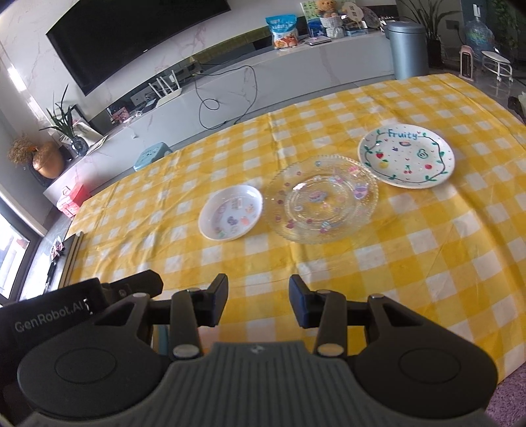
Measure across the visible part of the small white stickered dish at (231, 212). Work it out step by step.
Real size ≈ 9.6 cm
Opposite edges: (197, 224), (263, 203)
Apparent size = √((263 − 197)² + (224 − 203)²) = 69 px
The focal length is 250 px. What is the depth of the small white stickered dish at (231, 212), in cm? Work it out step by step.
Depth = focal length × real size ÷ apparent size = 250 × 9.6 ÷ 69 = 34.8 cm
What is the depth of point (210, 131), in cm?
149.5
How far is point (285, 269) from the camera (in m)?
0.266
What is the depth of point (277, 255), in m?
0.282
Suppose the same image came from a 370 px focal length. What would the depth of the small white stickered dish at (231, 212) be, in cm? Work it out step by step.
Depth = focal length × real size ÷ apparent size = 370 × 9.6 ÷ 69 = 51.5 cm
